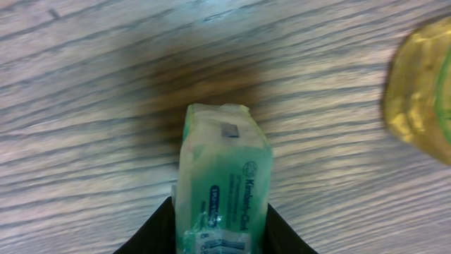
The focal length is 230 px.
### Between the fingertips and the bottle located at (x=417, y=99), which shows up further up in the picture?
the bottle located at (x=417, y=99)

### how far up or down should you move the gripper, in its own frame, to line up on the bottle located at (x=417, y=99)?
up 4.2cm

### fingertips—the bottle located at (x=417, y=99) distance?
about 9.4cm

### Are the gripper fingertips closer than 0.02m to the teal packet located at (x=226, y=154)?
no

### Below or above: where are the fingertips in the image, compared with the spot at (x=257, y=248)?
above

